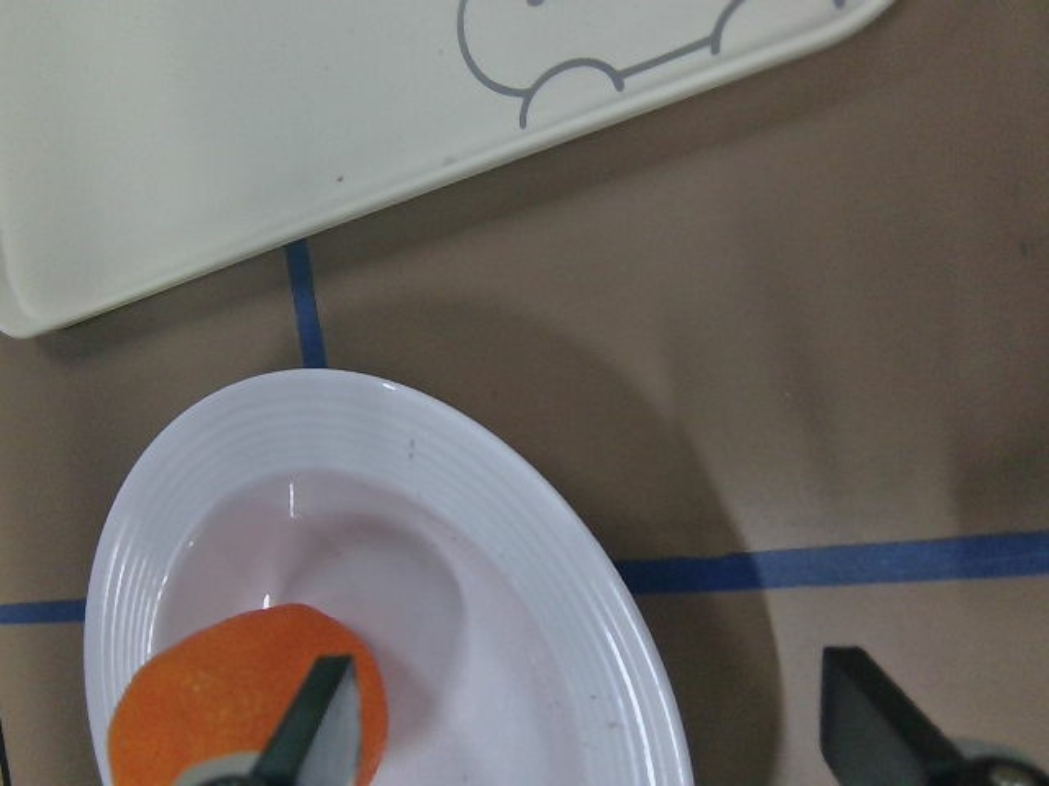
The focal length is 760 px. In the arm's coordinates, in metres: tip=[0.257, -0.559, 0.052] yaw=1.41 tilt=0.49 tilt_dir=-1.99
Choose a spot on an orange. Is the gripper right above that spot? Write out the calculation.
Orange: at (208, 700)
Spot straight below the gripper: (624, 634)
Error right in the picture ~ -0.106 m
Error up in the picture ~ -0.021 m
Picture right, in the arm's axes = (cos(yaw), sin(yaw)) = (cos(1.41), sin(1.41)) = (0.160, 0.987)
Picture up, in the arm's axes = (-sin(yaw), cos(yaw)) = (-0.987, 0.160)
Move = error right * picture right + error up * picture up = -0.106 * (0.160, 0.987) + (-0.021) * (-0.987, 0.160) = (0.004, -0.108) m
New position = tip + move = (0.257, -0.559) + (0.004, -0.108) = (0.261, -0.667) m
Distance to move = sqrt(0.004**2 + (-0.108)**2) = 0.108 m
Lined up (within 0.02 m)? 0.108 >= 0.02, so no
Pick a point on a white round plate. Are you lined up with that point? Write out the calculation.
White round plate: at (336, 492)
Spot straight below the gripper: (624, 634)
Error right in the picture ~ -0.094 m
Error up in the picture ~ 0.030 m
Picture right, in the arm's axes = (cos(yaw), sin(yaw)) = (cos(1.41), sin(1.41)) = (0.160, 0.987)
Picture up, in the arm's axes = (-sin(yaw), cos(yaw)) = (-0.987, 0.160)
Move = error right * picture right + error up * picture up = -0.094 * (0.160, 0.987) + 0.030 * (-0.987, 0.160) = (-0.045, -0.088) m
New position = tip + move = (0.257, -0.559) + (-0.045, -0.088) = (0.212, -0.647) m
Distance to move = sqrt((-0.045)**2 + (-0.088)**2) = 0.099 m
Lined up (within 0.02 m)? 0.099 >= 0.02, so no
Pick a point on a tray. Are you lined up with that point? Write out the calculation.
Tray: at (184, 138)
Spot straight below the gripper: (624, 634)
Error right in the picture ~ -0.173 m
Error up in the picture ~ 0.155 m
Picture right, in the arm's axes = (cos(yaw), sin(yaw)) = (cos(1.41), sin(1.41)) = (0.160, 0.987)
Picture up, in the arm's axes = (-sin(yaw), cos(yaw)) = (-0.987, 0.160)
Move = error right * picture right + error up * picture up = -0.173 * (0.160, 0.987) + 0.155 * (-0.987, 0.160) = (-0.181, -0.146) m
New position = tip + move = (0.257, -0.559) + (-0.181, -0.146) = (0.076, -0.705) m
Distance to move = sqrt((-0.181)**2 + (-0.146)**2) = 0.233 m
Lined up (within 0.02 m)? 0.233 >= 0.02, so no
